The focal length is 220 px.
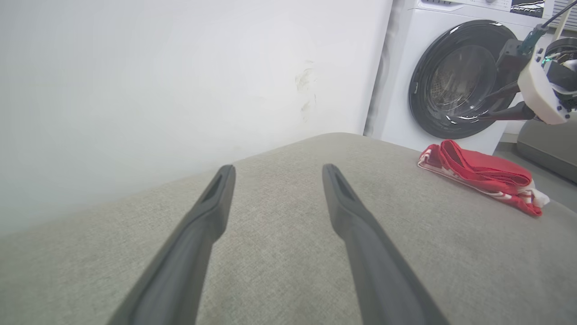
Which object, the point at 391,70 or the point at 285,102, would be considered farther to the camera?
the point at 391,70

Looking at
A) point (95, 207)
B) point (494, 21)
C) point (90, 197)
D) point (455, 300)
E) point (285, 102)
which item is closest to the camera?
point (455, 300)

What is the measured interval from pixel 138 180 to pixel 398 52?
1.048 metres

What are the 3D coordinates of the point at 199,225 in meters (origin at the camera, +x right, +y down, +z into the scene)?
(-0.029, 0.023, 0.074)

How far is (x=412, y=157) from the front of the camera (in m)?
0.445

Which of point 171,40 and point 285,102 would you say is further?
point 285,102

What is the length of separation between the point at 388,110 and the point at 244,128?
2.381 feet

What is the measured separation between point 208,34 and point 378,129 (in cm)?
87.0

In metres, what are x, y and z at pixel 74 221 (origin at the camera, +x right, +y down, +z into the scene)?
(-0.230, 0.072, 0.230)

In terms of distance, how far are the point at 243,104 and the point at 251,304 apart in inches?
19.21

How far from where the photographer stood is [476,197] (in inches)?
12.46

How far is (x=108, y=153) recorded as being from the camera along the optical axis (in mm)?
395

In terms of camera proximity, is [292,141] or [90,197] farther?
[292,141]

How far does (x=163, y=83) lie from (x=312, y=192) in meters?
0.358

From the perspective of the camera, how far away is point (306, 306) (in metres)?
0.154

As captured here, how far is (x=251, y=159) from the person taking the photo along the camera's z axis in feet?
1.295

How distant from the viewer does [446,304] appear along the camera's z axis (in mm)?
161

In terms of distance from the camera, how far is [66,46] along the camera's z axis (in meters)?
0.313

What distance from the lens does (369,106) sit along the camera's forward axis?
1099 millimetres

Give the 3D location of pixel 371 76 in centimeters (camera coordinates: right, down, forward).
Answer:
(38.5, -36.0, 100.8)

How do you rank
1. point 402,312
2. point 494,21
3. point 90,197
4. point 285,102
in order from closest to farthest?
point 402,312, point 90,197, point 285,102, point 494,21

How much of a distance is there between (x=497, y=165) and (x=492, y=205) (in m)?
0.065

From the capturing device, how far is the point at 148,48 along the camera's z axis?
0.391 m
